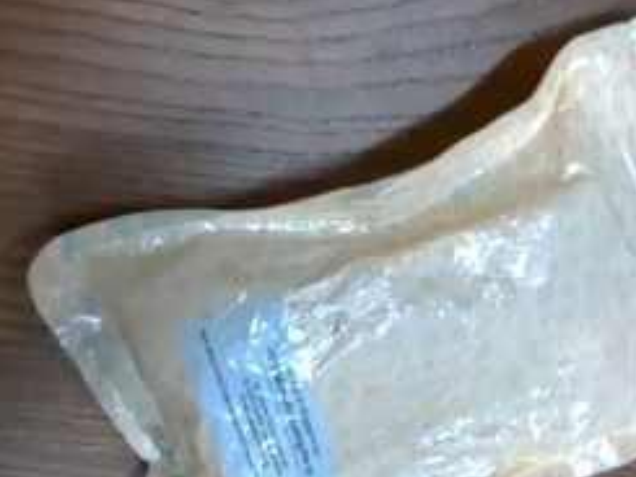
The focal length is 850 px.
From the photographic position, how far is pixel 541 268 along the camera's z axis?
0.901 feet

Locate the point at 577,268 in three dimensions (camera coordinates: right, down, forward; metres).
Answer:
(0.082, 0.010, 0.280)

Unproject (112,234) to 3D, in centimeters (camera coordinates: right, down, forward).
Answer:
(-6.1, -0.1, 24.8)

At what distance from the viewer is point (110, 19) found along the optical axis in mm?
263

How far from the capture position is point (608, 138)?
0.282 m

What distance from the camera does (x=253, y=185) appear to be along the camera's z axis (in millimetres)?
282

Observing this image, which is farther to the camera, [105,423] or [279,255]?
[105,423]

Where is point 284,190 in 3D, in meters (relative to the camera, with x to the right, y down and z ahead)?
(-0.012, -0.016, 0.284)

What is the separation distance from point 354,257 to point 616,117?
0.098 meters

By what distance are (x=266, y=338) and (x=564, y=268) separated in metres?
0.099

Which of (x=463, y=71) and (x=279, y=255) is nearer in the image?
(x=279, y=255)

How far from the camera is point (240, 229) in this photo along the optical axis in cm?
25.5

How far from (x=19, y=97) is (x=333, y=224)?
10.6 cm

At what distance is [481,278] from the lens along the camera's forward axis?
0.269 m

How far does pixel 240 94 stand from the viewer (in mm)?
276

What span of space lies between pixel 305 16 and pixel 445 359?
0.387 ft

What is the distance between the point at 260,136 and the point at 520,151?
3.23 inches

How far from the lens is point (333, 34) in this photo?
27.9 centimetres

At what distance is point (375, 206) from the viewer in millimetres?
259

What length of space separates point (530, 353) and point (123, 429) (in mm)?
135

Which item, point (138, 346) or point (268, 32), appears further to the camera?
point (268, 32)
